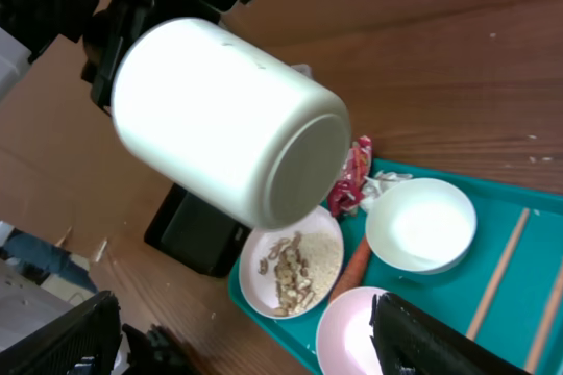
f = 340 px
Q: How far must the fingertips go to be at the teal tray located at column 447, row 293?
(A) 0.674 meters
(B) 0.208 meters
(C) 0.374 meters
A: C
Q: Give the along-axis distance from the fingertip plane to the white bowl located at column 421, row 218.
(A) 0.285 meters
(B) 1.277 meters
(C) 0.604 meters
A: A
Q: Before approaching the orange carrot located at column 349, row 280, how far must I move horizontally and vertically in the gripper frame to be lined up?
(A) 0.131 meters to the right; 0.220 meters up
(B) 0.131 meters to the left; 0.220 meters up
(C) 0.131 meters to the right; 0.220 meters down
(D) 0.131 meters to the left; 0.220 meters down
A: C
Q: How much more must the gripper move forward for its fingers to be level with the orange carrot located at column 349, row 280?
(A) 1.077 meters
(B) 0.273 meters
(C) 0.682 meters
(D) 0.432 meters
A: B
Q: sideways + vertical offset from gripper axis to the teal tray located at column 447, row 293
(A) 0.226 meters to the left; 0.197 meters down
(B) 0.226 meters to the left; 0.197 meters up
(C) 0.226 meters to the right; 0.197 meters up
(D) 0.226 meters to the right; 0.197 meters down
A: D
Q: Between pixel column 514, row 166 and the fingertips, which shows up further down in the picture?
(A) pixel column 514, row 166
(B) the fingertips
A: B
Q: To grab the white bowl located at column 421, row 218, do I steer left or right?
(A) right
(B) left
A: A
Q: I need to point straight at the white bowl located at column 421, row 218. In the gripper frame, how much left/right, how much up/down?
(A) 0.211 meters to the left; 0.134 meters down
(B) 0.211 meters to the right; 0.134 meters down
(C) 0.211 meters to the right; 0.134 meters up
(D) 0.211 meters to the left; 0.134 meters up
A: B
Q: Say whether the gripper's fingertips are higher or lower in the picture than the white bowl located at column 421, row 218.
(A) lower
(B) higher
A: A
